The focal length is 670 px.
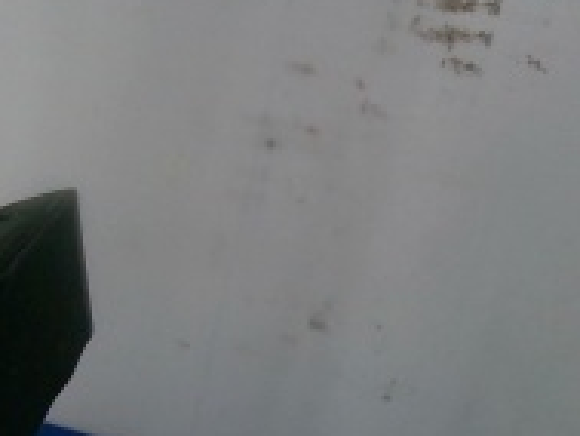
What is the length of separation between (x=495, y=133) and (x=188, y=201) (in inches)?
4.85

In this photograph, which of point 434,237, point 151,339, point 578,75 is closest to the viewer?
point 578,75

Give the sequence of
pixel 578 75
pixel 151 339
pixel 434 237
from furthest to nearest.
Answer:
pixel 151 339
pixel 434 237
pixel 578 75

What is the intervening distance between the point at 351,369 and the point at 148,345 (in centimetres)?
8.7

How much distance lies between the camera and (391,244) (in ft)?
0.864

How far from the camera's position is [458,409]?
0.276m

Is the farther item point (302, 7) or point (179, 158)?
point (179, 158)

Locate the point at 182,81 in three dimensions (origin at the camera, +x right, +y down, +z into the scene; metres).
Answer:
(-0.042, -0.054, 0.261)

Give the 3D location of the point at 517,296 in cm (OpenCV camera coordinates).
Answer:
(8.9, 3.0, 26.1)

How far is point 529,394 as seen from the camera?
0.270m

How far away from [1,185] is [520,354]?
0.224 m

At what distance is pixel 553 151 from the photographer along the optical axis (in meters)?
0.246

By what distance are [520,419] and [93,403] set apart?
182 millimetres

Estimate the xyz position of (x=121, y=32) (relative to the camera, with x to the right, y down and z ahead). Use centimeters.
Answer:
(-6.6, -7.3, 26.0)

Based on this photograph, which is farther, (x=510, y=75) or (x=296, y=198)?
(x=296, y=198)

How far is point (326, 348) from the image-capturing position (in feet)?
0.912

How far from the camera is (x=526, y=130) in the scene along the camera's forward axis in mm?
246

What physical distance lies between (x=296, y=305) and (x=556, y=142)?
0.393ft

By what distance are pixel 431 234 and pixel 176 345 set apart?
0.383ft

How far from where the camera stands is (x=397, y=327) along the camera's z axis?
0.890 ft

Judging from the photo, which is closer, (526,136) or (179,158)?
(526,136)

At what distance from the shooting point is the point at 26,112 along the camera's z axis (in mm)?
274

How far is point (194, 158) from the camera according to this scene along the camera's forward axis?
10.51 inches
